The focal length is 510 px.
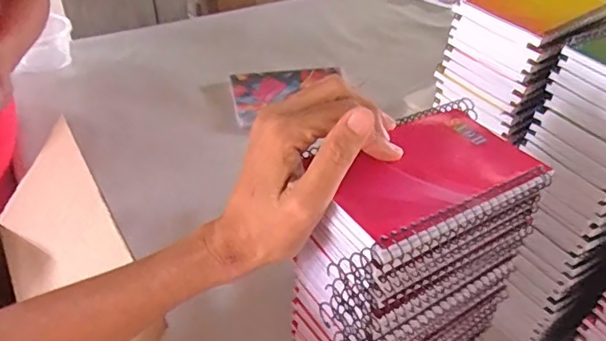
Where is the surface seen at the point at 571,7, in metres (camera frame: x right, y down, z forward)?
(0.250, -0.152, 0.480)

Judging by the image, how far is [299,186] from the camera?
274 millimetres

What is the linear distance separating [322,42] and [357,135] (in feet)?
2.335

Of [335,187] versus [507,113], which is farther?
[507,113]

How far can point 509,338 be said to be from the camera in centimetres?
51.1

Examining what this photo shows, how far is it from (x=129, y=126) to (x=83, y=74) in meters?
0.159

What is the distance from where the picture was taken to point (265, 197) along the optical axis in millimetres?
287

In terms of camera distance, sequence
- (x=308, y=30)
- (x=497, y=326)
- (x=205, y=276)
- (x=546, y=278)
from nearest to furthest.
(x=205, y=276)
(x=546, y=278)
(x=497, y=326)
(x=308, y=30)

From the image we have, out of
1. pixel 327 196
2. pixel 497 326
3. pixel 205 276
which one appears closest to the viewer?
pixel 327 196

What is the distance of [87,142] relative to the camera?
67.9 cm

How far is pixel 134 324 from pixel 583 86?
36.1 centimetres

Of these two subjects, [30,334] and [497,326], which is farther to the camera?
[497,326]

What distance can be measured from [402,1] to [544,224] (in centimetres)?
80.8

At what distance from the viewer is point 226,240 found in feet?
0.987

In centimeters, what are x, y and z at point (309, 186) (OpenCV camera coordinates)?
(0.4, 0.9, 27.1)

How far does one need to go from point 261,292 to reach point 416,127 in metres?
0.293

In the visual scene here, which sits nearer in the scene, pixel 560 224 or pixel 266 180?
pixel 266 180

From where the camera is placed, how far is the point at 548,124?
0.426 m

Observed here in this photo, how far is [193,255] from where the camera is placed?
0.304 metres

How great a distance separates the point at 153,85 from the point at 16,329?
574 millimetres

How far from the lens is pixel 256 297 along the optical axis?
0.545 metres

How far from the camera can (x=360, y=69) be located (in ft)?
2.859

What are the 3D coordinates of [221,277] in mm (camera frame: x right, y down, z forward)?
(-48, 63, 305)
